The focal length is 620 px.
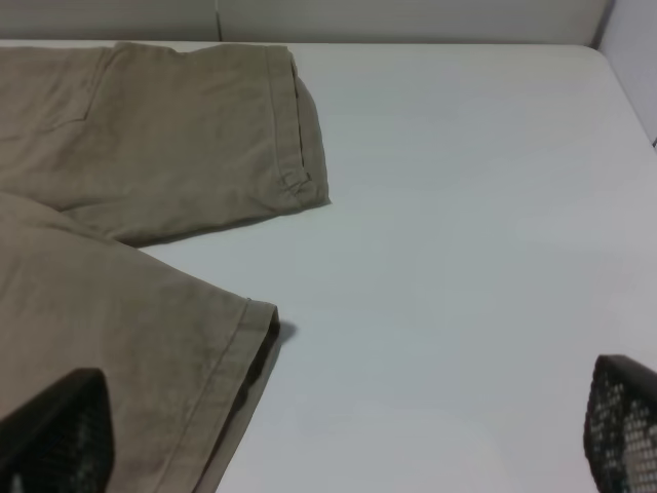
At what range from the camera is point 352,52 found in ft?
2.131

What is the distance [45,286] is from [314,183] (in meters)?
0.213

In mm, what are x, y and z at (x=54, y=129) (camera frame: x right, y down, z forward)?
(-226, -96, 518)

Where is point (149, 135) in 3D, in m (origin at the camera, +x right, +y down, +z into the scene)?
(-0.152, -0.094, 0.527)

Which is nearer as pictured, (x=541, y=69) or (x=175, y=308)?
(x=175, y=308)

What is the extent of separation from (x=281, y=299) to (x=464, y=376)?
0.448 ft

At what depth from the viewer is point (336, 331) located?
16.99 inches

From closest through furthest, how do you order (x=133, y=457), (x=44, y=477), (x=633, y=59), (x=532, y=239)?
1. (x=44, y=477)
2. (x=133, y=457)
3. (x=532, y=239)
4. (x=633, y=59)

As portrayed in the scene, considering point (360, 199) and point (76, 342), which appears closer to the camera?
point (76, 342)

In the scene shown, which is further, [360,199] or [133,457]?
[360,199]

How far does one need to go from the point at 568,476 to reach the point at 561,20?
46.9cm

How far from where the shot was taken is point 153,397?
1.239 ft

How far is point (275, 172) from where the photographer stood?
50.8cm

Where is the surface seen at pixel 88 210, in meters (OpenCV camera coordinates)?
(-0.182, -0.028, 0.474)

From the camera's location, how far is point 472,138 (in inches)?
22.33

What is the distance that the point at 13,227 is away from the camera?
1.450ft

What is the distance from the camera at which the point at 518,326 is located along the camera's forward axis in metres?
0.438

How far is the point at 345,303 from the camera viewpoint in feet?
1.467

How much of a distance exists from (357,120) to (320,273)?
18.3cm

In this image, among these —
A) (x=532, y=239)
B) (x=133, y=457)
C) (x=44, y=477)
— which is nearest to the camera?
(x=44, y=477)

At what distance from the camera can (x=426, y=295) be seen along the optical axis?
45.3cm

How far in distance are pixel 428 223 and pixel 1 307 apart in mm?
312

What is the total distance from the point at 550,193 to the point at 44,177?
15.89 inches
